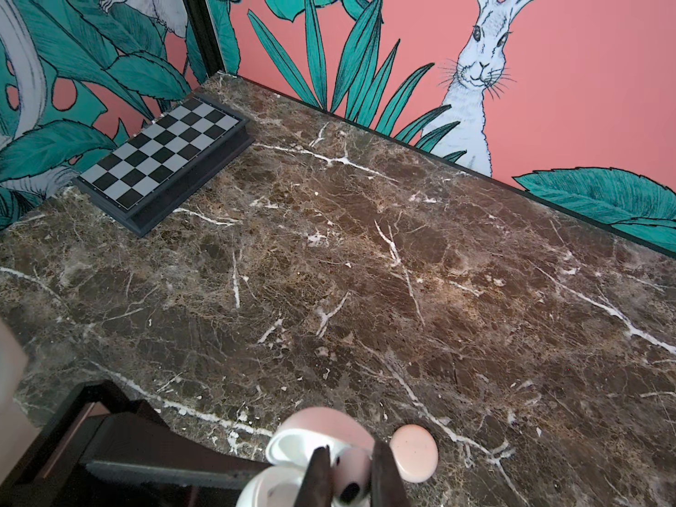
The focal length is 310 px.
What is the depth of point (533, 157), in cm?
49.6
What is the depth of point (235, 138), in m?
0.52
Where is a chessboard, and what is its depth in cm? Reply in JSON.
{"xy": [150, 174], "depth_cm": 45.8}
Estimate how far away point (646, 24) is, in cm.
34.0
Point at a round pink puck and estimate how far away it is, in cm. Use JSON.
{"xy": [412, 445], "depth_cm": 31.3}
